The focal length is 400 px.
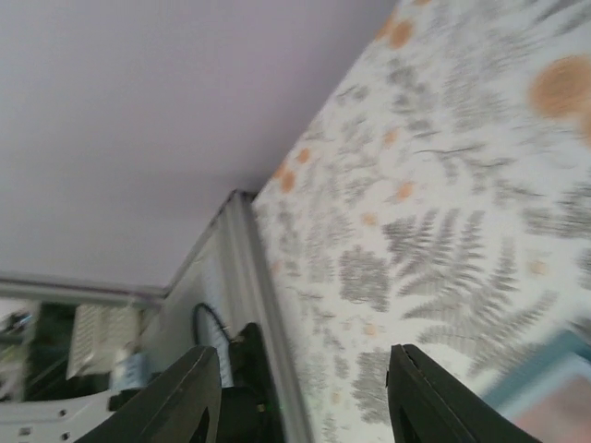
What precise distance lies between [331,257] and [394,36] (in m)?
0.23

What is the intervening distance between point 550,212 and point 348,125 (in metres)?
0.23

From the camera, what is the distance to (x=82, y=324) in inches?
33.30

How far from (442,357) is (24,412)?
330 mm

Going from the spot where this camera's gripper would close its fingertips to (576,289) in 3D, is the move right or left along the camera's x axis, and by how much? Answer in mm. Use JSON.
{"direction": "right", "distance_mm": 156}

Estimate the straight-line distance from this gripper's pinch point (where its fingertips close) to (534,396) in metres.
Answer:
0.18

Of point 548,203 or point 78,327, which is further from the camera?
point 78,327

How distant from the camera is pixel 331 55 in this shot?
18.36 inches

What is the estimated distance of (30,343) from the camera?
3.04m

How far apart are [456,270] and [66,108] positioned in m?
0.43

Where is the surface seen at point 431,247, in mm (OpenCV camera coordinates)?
(105, 20, 303)

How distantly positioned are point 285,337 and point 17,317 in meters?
3.65

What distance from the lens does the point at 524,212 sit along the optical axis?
251 millimetres

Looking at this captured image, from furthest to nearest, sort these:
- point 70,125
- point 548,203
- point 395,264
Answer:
point 70,125 > point 395,264 > point 548,203

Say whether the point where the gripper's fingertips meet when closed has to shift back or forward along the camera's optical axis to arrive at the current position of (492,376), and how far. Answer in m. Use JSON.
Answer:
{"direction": "forward", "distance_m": 0.152}

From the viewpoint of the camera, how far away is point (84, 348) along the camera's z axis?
2.651 feet

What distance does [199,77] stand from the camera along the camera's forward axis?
452 millimetres

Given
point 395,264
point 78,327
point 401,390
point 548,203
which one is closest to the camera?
point 401,390

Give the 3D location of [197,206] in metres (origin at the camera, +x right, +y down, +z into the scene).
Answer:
(-0.150, -0.023, 0.607)

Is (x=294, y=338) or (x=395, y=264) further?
(x=294, y=338)

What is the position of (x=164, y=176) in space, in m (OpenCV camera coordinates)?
(-0.179, -0.062, 0.548)

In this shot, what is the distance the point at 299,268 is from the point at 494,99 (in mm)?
248

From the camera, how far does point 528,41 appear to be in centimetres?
27.3

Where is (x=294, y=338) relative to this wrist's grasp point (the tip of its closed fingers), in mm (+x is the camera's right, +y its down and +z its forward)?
(-5, 89, 323)

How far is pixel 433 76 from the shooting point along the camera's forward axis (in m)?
0.34

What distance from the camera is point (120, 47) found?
16.01 inches

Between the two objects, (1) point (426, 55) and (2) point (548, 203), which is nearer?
(2) point (548, 203)
